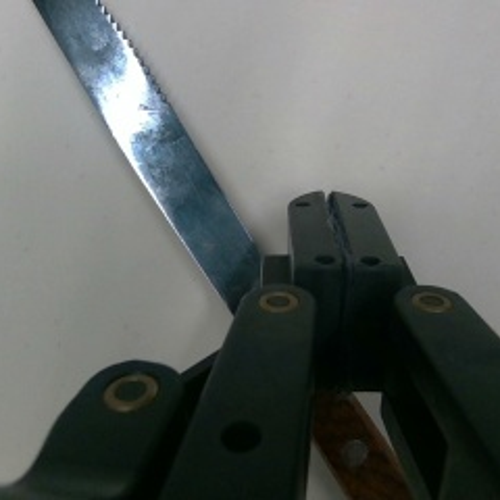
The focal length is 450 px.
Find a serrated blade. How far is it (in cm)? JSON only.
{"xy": [144, 126], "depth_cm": 11.0}
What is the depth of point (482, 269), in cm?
11.5
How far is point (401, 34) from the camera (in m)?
0.114
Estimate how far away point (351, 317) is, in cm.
8.1
